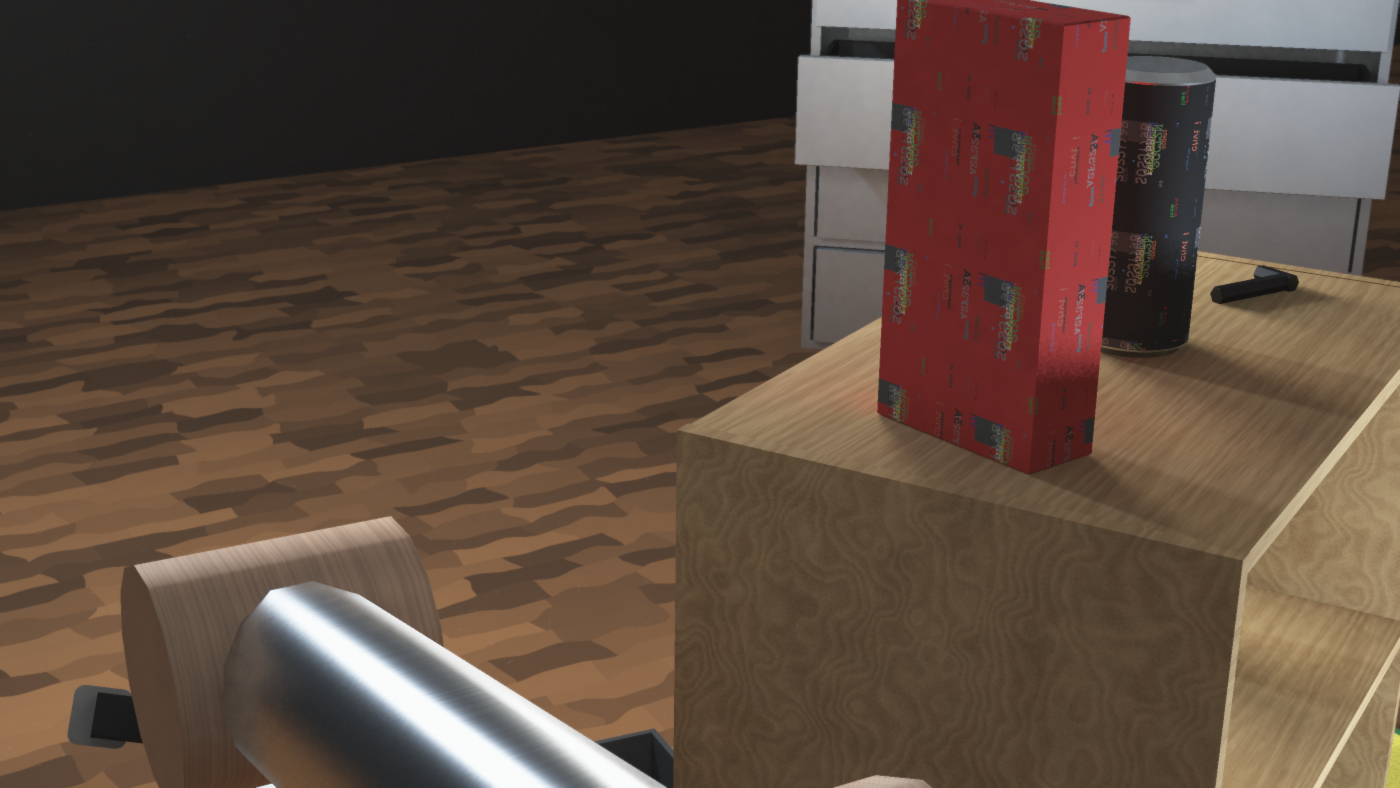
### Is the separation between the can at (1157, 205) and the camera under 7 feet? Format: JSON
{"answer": true}

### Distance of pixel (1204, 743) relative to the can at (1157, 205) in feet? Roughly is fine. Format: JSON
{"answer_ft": 1}

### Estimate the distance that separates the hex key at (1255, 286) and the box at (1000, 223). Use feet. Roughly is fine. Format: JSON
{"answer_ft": 1}

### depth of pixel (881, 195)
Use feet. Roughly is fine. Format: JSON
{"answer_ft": 9}

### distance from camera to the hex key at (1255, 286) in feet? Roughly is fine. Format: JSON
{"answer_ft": 3}

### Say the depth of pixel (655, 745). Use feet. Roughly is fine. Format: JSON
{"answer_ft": 5}

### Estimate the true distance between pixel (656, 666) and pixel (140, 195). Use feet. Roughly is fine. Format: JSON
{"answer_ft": 7}

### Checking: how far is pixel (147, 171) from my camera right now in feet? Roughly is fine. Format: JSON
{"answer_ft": 12}

